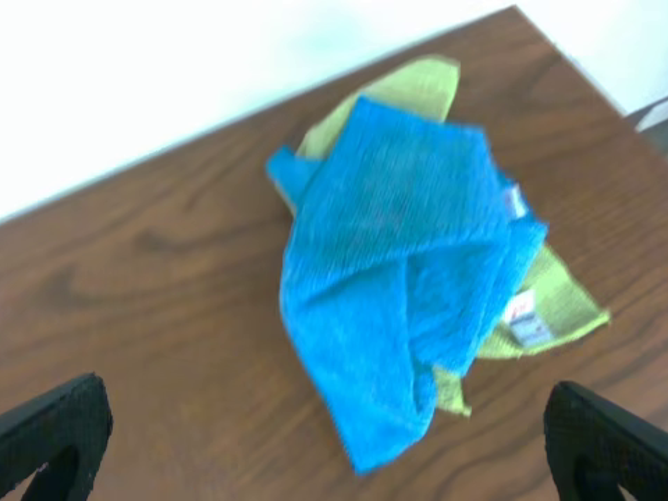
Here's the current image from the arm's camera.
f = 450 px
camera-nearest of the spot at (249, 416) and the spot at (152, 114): the spot at (249, 416)
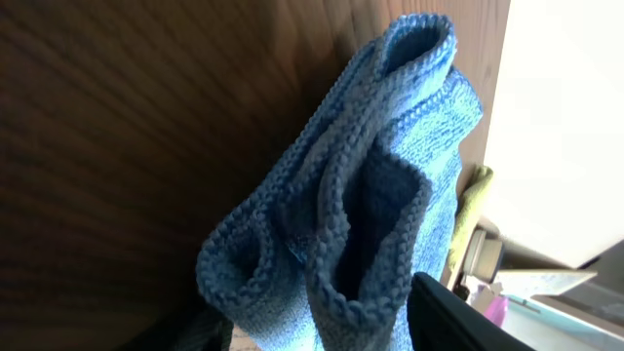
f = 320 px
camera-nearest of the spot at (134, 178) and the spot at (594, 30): the spot at (134, 178)
